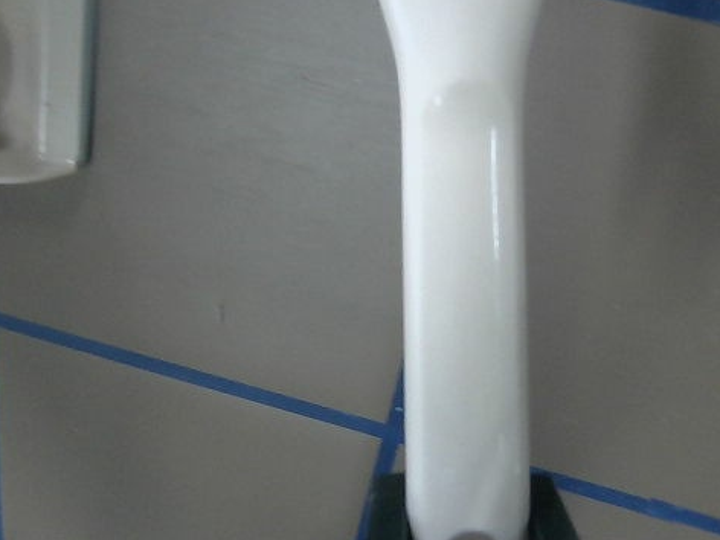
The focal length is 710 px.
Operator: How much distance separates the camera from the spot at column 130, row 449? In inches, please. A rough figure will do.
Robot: around 17 inches
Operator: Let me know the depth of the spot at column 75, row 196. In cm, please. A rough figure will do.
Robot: around 37 centimeters
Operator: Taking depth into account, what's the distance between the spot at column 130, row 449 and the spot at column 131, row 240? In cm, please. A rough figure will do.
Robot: around 14 centimeters
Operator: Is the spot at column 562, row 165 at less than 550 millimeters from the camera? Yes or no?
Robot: yes
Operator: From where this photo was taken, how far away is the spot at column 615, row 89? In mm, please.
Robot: around 281 millimeters
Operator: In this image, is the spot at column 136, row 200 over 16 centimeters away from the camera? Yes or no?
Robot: yes
